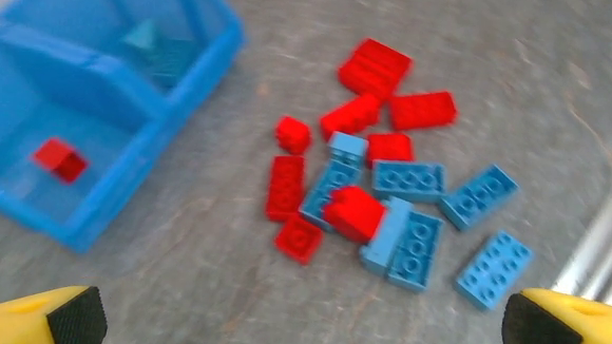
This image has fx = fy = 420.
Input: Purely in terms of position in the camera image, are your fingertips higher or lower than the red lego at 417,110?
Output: The fingertips are lower in the camera image.
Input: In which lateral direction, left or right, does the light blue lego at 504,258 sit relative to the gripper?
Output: Looks like right.
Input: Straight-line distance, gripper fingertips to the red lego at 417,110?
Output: approx 37.0 cm
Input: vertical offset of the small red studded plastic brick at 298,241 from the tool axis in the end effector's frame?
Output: Shift 16.2 cm down.
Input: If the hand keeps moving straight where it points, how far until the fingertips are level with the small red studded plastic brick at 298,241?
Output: 23.2 cm ahead.
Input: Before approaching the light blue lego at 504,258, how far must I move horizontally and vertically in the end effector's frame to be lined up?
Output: You'd move 16.7 cm right and 15.6 cm down.
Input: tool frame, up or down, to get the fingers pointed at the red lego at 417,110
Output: It's down.
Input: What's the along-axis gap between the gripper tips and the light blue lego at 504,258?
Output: 20.5 cm more.
